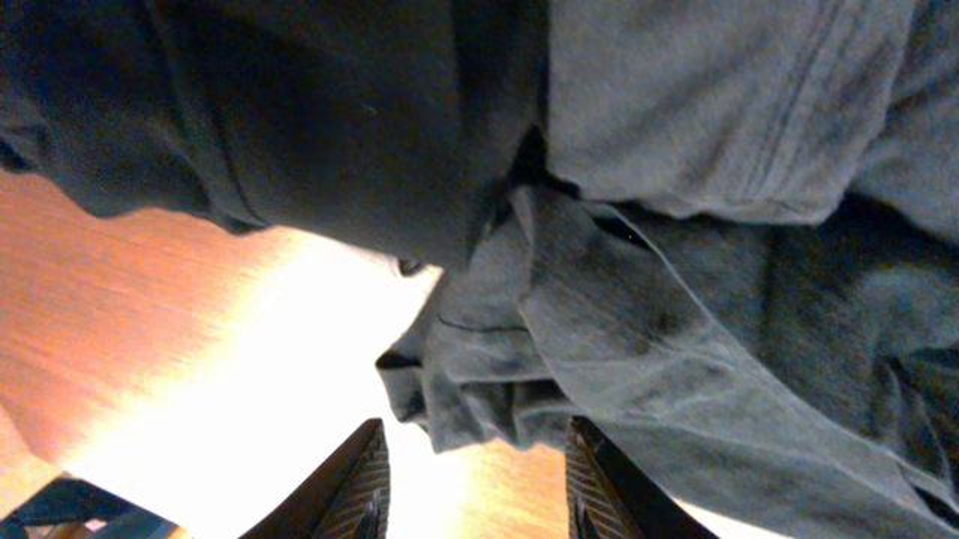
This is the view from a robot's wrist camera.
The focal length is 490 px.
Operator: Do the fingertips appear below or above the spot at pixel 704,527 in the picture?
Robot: Above.
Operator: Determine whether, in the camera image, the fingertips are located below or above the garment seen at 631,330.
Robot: Below.
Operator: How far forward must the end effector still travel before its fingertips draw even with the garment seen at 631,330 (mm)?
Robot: 47 mm.
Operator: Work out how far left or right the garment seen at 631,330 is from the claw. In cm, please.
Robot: 4 cm to the right.
